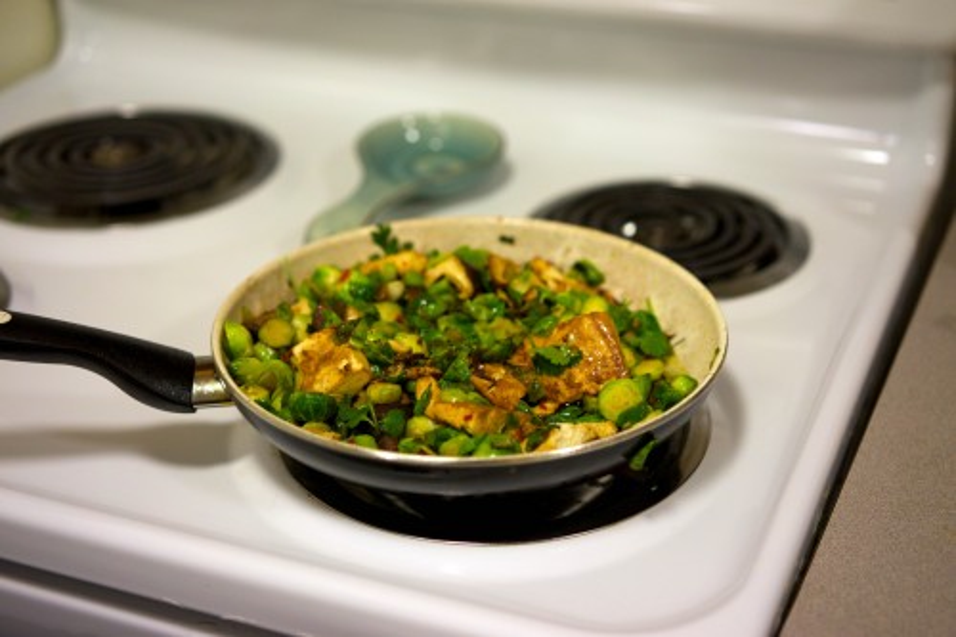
depth at the coiled burner element located at [695, 230] (millimetres): 1088
the pan rim located at [501, 460] end-to-end length (millimetres): 249
the browned tofu located at [587, 368] distance from viewpoint (millimetres): 856
true width of the browned tofu located at [587, 368] (millimetres): 38
real length of the coiled burner element located at [695, 230] (millimetres): 172
the coiled burner element located at [695, 230] / the pan rim located at [501, 460] distance (millimetres): 358
